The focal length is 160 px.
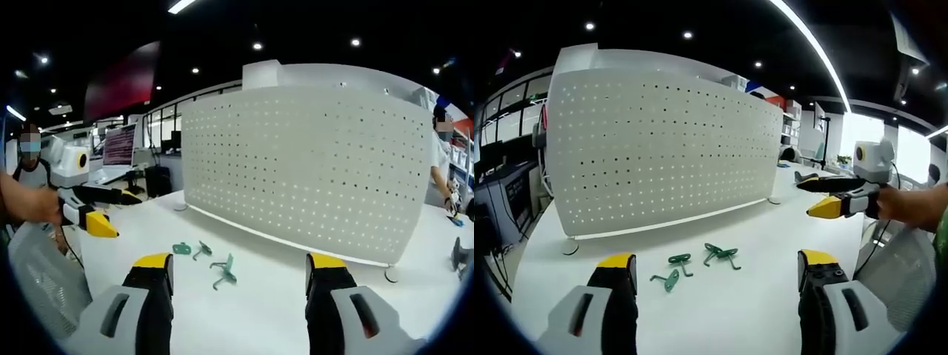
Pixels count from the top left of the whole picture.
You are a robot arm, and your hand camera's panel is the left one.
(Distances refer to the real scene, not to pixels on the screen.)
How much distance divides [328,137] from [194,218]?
441 millimetres

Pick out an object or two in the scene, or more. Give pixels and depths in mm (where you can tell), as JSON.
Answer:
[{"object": "monitor", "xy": [118, 146], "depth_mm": 669}, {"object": "person", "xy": [443, 159]}, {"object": "plate", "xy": [311, 163], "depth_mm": 293}, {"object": "hooks", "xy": [228, 274], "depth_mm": 256}]

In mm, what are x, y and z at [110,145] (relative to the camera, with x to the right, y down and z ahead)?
(-776, -228, 686)

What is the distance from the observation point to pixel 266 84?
7.708ft

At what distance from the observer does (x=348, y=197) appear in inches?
10.25

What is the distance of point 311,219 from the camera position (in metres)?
0.315

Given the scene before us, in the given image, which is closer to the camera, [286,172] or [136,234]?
[286,172]

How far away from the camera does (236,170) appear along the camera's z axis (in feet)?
1.324

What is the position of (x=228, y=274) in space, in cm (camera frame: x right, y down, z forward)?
(-2.1, 17.1, 25.6)

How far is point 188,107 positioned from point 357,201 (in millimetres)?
542

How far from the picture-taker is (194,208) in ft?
1.809

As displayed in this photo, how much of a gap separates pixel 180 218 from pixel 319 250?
0.417 m

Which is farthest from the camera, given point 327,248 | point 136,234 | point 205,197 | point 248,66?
point 248,66

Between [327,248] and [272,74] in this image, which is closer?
[327,248]

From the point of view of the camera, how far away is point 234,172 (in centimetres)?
40.9

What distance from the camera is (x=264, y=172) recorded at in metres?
0.359

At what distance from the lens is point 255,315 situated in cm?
17.7

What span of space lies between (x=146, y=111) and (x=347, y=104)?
21.704ft
